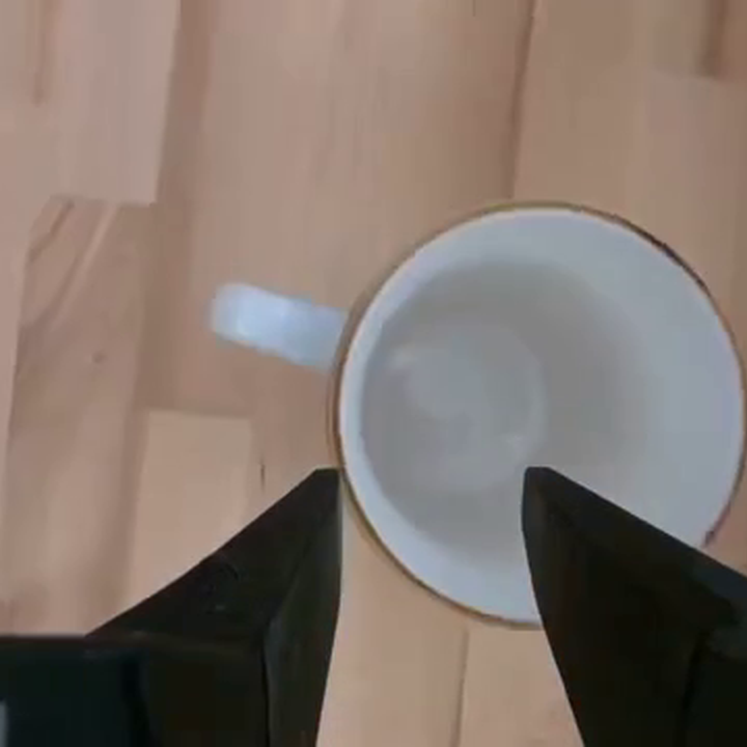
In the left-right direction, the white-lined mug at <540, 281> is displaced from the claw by 3.0 centimetres right.
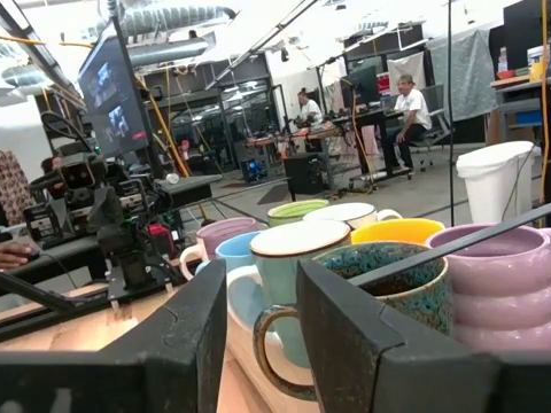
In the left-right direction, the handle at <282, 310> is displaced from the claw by 2.5 centimetres right.
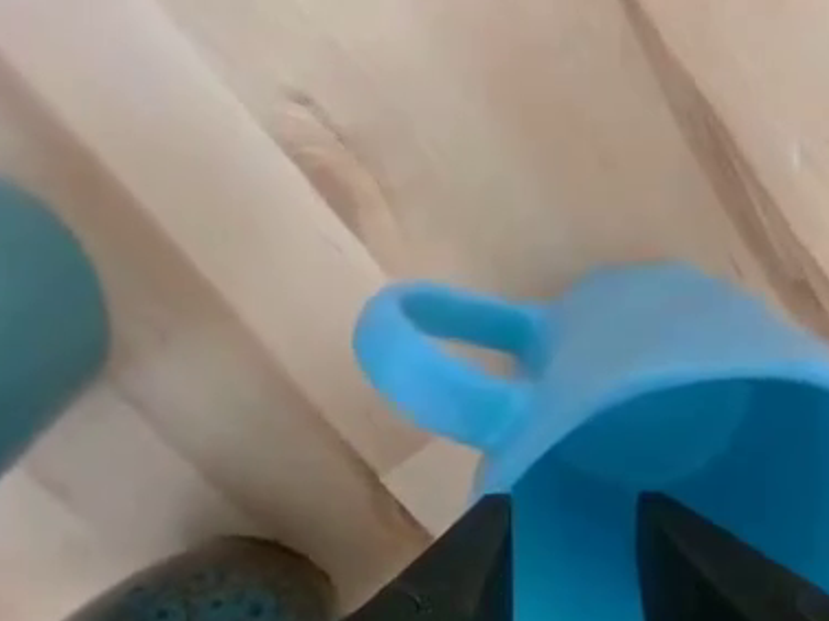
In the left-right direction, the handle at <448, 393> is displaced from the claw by 2.1 centimetres left.
